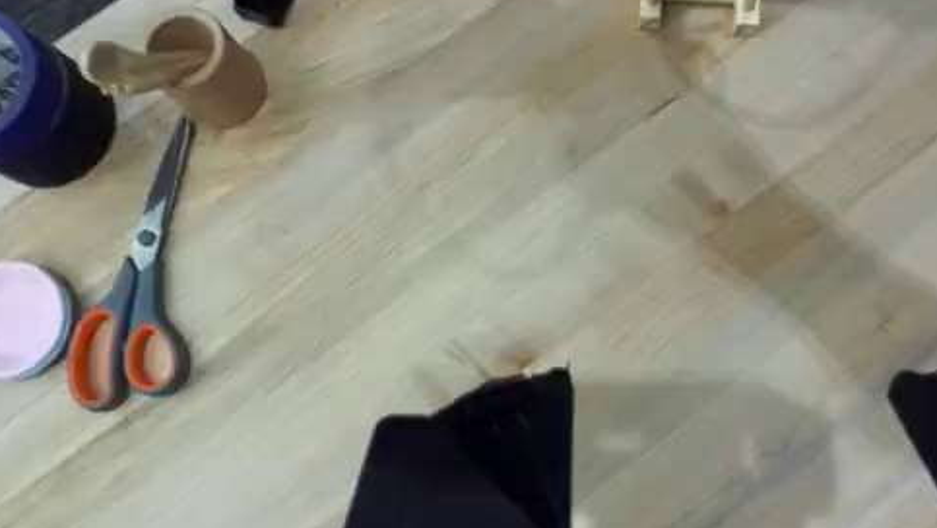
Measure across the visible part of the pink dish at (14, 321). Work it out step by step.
True span ≈ 8.1 cm
Edges: (19, 261), (19, 379)
Span in pixels = 379 − 261 = 118 px
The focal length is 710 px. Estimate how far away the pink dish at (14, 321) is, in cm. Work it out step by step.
Depth = focal length × true span ÷ span in pixels = 710 × 8.1 ÷ 118 = 48.7 cm
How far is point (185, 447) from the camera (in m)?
0.474
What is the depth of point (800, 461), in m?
0.456
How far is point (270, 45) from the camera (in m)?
0.519
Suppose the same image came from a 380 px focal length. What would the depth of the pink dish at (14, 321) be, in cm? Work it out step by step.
Depth = focal length × true span ÷ span in pixels = 380 × 8.1 ÷ 118 = 26.1 cm
